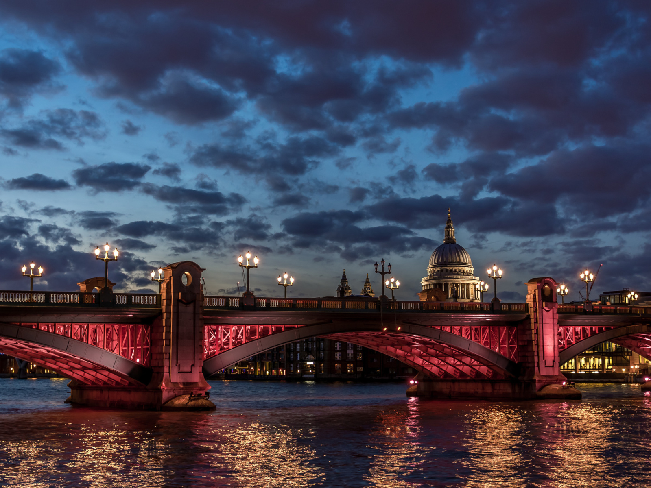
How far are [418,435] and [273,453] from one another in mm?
11541

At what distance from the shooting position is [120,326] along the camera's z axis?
5995cm

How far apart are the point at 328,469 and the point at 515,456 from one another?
8971 mm

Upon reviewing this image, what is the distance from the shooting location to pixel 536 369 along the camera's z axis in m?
76.3

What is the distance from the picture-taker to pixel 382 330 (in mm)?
69360

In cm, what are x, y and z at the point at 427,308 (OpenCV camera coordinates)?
(917, 587, 7322)

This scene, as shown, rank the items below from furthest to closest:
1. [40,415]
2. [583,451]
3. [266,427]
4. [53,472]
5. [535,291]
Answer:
[535,291]
[40,415]
[266,427]
[583,451]
[53,472]

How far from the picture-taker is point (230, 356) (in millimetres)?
61677

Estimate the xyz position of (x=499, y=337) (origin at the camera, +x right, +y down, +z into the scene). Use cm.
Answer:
(1682, 902, 7820)

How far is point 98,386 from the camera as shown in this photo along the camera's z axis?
218 ft

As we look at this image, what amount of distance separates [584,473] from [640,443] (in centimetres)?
1212

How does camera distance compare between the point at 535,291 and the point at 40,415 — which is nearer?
the point at 40,415

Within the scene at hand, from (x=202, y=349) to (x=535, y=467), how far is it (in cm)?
3240

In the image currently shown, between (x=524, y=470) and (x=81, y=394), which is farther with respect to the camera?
(x=81, y=394)

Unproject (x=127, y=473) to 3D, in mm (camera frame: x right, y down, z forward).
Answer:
(-7501, 8708, 30756)

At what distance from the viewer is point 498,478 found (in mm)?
29465

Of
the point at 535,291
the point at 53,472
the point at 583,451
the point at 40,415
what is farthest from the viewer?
the point at 535,291

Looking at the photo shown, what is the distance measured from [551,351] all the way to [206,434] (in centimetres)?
4350

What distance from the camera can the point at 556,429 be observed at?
4768cm

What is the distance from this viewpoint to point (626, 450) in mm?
37863

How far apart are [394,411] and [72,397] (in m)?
29.1

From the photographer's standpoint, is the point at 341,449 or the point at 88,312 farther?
the point at 88,312

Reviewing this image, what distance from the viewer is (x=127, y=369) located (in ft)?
189
